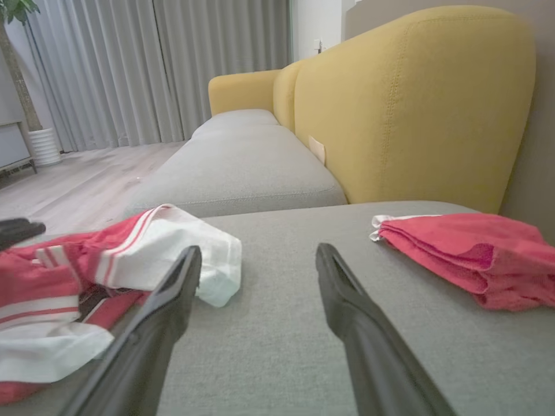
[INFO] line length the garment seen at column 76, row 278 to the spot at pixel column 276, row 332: 169 mm.
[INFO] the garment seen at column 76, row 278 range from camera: 211 mm.
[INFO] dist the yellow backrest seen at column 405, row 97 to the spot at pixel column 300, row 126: 887 mm.
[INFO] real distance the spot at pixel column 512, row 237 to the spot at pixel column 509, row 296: 96 mm.
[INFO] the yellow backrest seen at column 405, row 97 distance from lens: 551 mm.
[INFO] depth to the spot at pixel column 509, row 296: 237 mm.
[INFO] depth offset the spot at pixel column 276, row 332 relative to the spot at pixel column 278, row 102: -1926 mm.
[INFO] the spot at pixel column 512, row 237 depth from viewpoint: 306 mm.
